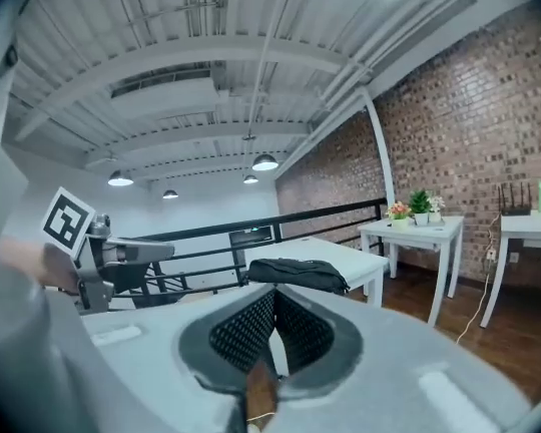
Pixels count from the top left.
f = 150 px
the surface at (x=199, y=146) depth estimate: 3.58m
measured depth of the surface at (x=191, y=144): 3.38m
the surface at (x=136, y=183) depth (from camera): 4.63m
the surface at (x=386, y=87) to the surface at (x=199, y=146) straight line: 4.10m
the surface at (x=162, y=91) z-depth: 1.25m
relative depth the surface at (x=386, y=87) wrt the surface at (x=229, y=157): -3.35m
